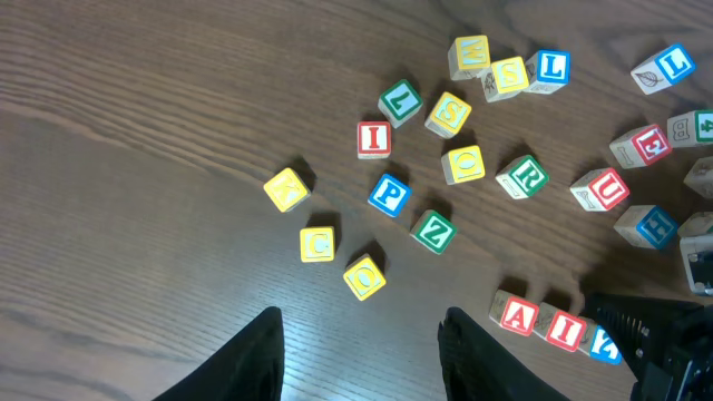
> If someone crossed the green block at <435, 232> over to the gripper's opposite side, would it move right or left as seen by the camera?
left
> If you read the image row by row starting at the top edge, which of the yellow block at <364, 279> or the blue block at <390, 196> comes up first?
the blue block
